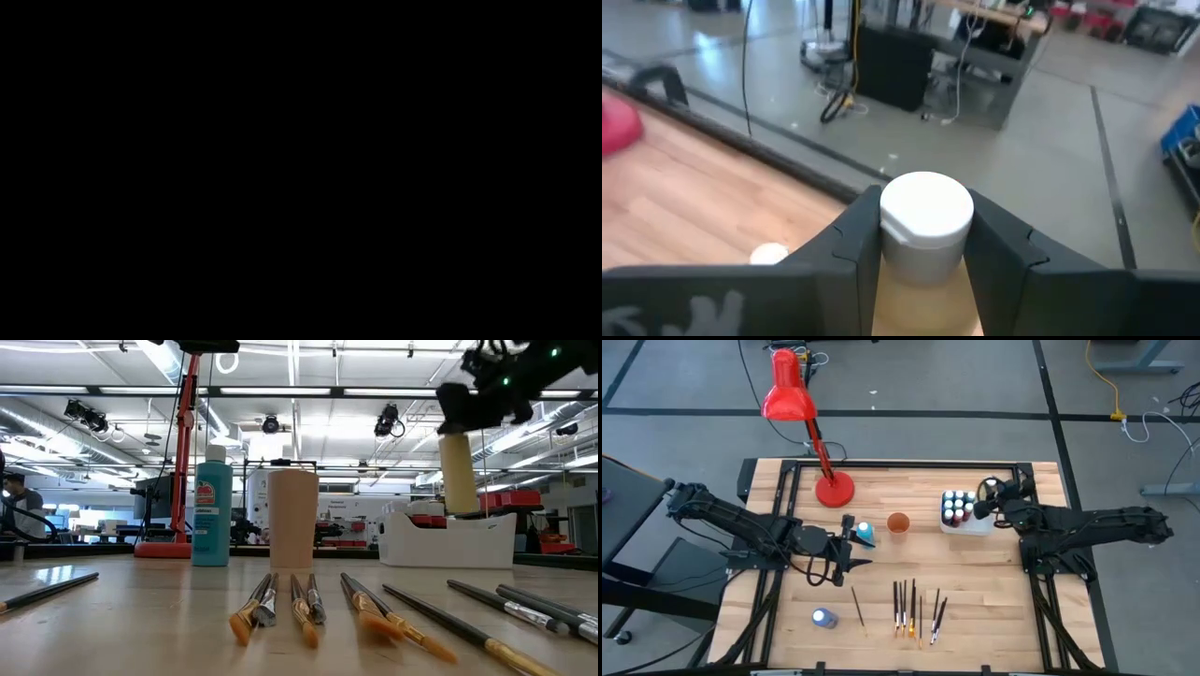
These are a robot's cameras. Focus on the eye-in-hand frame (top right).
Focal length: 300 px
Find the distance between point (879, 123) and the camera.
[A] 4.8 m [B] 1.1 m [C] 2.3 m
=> C
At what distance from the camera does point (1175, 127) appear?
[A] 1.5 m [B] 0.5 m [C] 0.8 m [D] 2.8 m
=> D
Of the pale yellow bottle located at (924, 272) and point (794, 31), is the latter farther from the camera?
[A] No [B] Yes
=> B
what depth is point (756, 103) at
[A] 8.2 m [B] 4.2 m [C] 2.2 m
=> C
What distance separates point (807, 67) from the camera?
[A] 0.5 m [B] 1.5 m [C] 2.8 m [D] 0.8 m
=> C
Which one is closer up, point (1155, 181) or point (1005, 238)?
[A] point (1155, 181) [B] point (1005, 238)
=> B
